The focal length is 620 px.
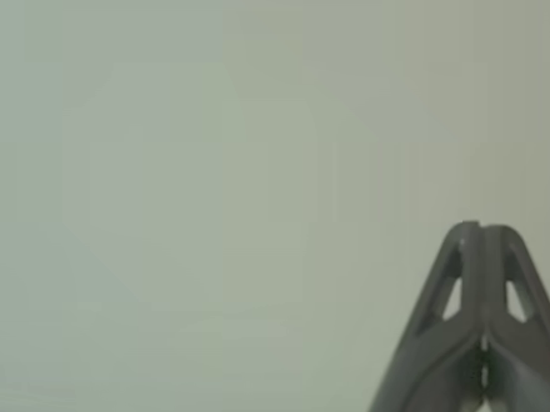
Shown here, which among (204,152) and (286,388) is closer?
(204,152)

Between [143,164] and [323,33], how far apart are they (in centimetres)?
28.1

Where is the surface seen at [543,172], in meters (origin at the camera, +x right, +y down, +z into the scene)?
(0.345, -0.042, 0.751)

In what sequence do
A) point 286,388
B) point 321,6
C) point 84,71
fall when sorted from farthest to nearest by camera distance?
point 286,388, point 84,71, point 321,6

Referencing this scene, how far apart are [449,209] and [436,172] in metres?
0.057

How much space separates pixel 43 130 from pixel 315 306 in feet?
1.331

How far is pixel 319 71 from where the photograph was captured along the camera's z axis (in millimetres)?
739

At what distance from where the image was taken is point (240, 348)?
95.7 centimetres

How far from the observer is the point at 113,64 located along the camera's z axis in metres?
0.775

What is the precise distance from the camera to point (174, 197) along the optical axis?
849 mm

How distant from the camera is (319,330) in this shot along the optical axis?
36.31 inches

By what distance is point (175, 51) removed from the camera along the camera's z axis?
75.6cm

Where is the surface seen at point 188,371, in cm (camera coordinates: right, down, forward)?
(-12.1, 24.6, 98.7)

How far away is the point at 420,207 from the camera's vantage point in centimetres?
80.3

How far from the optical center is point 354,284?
2.876 ft

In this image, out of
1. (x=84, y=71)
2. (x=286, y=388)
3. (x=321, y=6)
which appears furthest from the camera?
(x=286, y=388)

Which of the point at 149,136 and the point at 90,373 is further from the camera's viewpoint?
the point at 90,373

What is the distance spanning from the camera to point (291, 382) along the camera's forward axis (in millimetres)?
979

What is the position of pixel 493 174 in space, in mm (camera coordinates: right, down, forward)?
(278, -40, 764)

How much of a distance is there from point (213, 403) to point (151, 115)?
46.9 centimetres

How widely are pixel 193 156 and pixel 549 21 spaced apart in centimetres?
46.5

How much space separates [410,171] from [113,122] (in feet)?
1.184

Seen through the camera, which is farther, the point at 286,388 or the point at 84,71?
the point at 286,388
